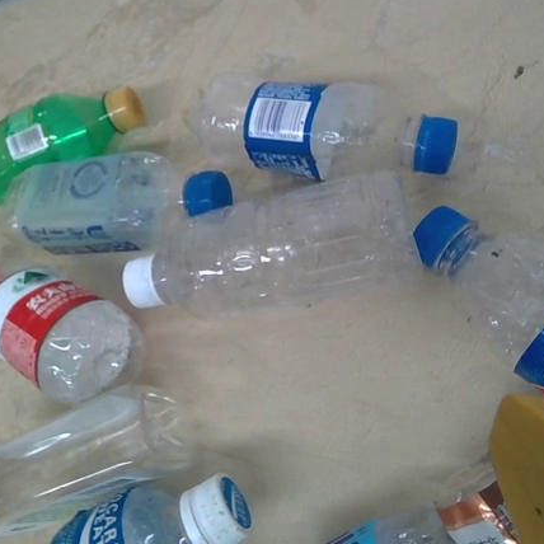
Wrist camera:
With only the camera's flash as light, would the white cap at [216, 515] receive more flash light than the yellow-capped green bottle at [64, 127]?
Yes.

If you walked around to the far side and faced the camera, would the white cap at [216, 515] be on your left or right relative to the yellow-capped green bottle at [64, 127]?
Left.

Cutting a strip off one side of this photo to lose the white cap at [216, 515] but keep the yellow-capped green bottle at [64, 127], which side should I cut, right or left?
Right.

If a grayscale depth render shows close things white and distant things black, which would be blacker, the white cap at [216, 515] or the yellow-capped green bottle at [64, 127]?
The yellow-capped green bottle.

